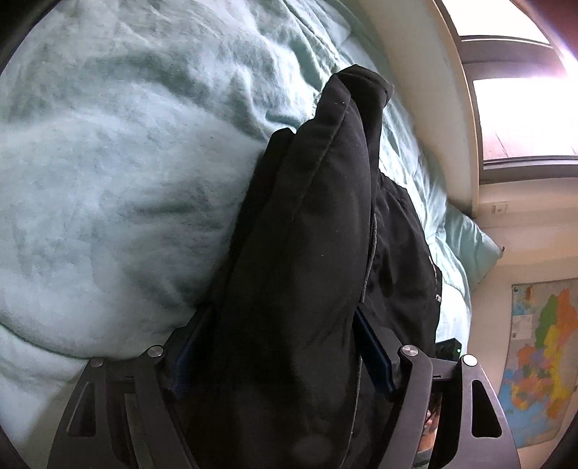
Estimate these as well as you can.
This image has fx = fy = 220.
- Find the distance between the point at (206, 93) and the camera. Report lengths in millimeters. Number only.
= 87
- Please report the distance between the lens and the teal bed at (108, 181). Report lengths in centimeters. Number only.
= 5.9
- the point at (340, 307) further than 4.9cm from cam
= yep
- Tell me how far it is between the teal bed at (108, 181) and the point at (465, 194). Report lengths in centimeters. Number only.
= 103.6
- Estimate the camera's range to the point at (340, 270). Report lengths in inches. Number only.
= 3.6
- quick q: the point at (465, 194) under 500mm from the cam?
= nope
